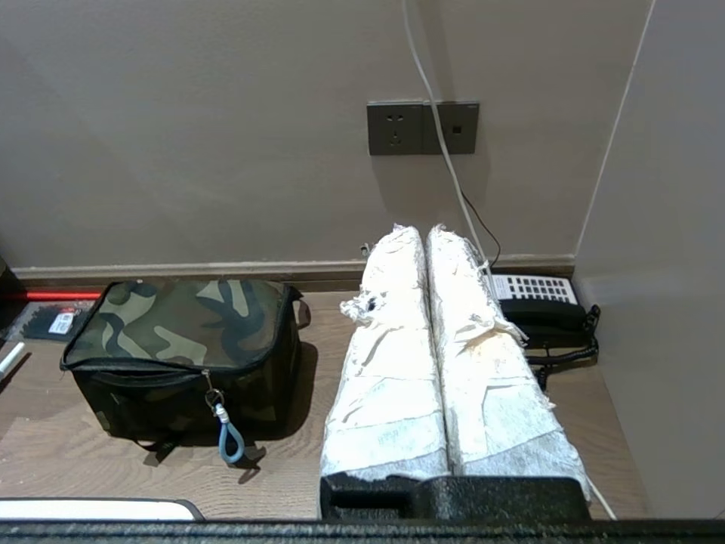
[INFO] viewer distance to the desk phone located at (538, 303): 886 mm
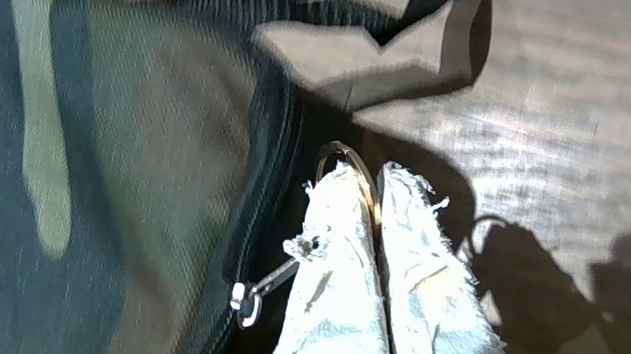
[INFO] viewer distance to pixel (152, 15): 142 mm
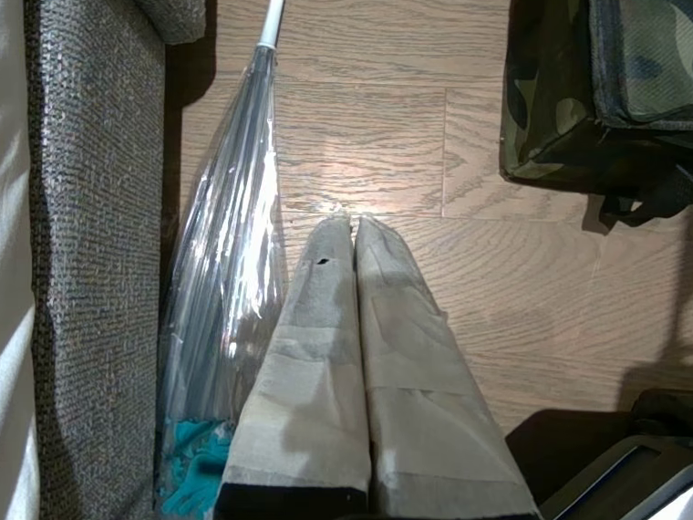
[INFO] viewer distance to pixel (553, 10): 499 mm
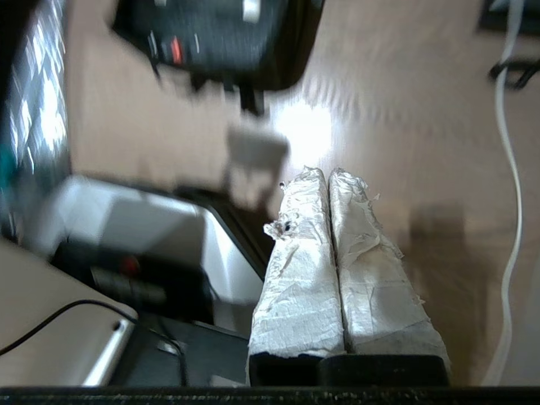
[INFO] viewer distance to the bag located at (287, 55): 669 mm
